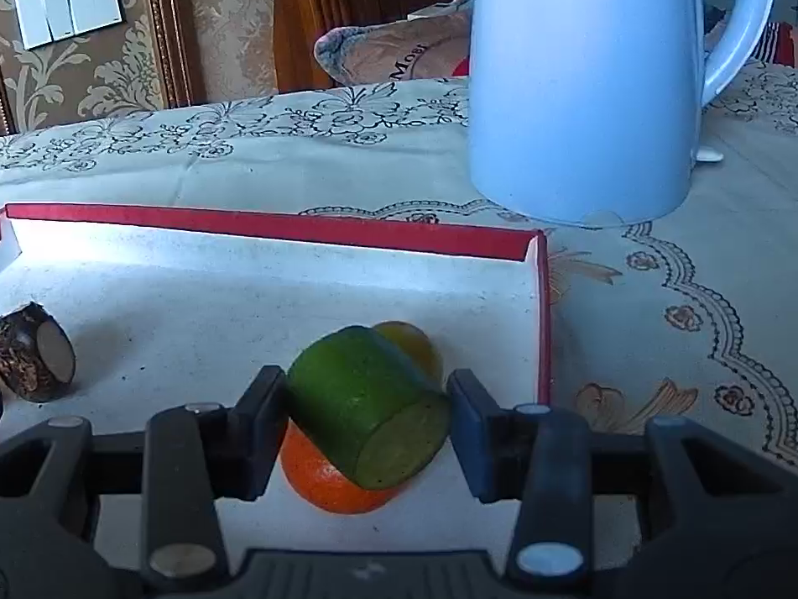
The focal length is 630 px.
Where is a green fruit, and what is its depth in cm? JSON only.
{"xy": [364, 402], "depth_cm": 12.5}
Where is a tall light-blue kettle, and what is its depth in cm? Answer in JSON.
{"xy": [592, 81], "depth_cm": 31.9}
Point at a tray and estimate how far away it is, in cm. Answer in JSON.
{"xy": [173, 304], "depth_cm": 29.9}
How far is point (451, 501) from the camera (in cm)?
19.0
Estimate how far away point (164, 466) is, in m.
0.07
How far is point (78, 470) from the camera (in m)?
0.07
